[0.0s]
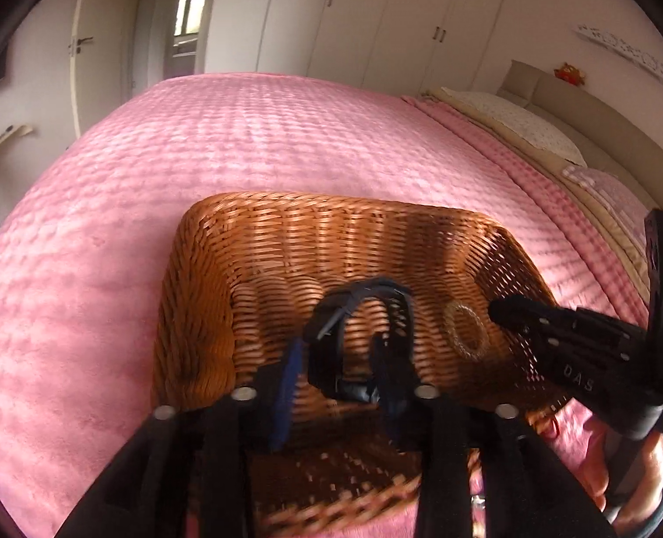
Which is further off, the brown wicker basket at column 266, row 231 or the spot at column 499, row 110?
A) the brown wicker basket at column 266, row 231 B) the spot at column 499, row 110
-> B)
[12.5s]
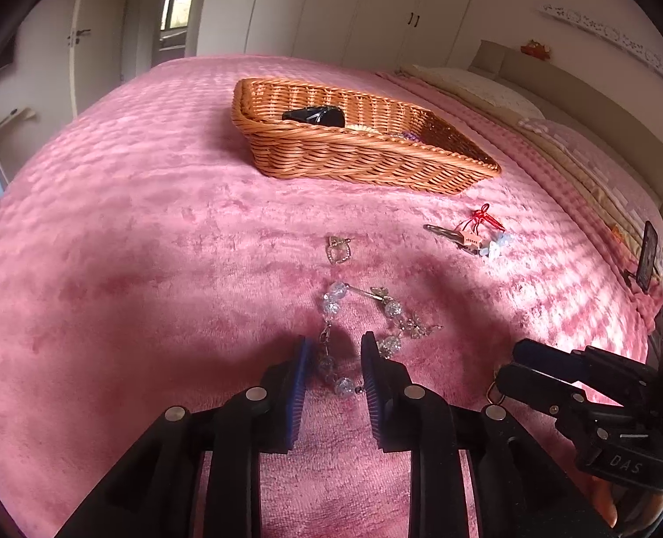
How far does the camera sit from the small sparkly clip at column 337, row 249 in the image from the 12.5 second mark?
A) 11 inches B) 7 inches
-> B)
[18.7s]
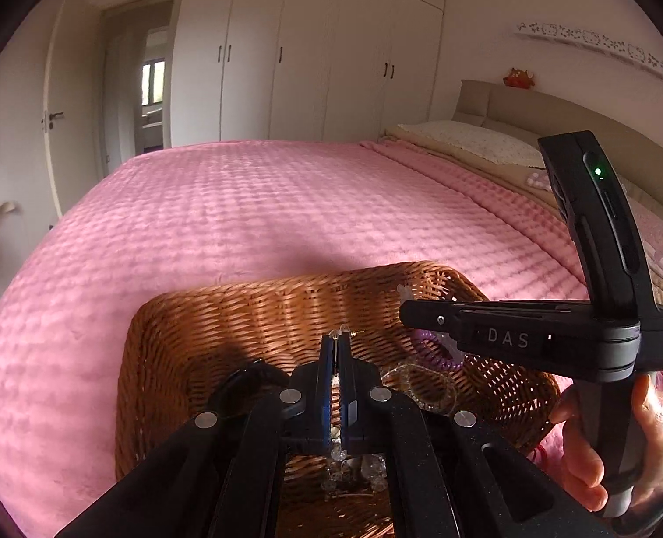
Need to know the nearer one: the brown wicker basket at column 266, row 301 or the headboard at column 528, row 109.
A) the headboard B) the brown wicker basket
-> B)
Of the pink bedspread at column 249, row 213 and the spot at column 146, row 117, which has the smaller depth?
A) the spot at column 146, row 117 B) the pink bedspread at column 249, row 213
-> B)
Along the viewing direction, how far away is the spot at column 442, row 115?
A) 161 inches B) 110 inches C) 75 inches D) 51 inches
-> C)
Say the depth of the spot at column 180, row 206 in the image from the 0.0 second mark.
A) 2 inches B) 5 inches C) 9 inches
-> C)
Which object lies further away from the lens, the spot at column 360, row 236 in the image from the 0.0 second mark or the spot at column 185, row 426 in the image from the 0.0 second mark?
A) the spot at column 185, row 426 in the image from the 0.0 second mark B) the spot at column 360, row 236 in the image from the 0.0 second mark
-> B)
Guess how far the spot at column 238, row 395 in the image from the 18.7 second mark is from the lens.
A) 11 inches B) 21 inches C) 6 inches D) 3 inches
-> C)
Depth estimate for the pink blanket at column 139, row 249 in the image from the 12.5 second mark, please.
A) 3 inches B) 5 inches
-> B)
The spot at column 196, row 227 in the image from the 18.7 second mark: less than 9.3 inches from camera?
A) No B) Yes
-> A)
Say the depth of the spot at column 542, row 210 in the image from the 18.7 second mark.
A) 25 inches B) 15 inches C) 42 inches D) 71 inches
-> A)
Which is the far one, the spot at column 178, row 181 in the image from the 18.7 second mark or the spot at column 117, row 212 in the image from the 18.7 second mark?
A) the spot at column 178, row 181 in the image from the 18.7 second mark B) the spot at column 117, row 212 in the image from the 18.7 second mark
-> A)
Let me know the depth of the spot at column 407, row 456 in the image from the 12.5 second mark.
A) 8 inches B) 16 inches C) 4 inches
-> C)
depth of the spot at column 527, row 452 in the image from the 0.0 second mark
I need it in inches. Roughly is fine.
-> 2 inches
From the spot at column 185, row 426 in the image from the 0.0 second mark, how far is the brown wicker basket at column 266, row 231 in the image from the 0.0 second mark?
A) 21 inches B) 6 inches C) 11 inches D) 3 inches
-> B)
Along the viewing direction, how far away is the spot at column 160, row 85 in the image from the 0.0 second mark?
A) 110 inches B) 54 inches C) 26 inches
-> C)
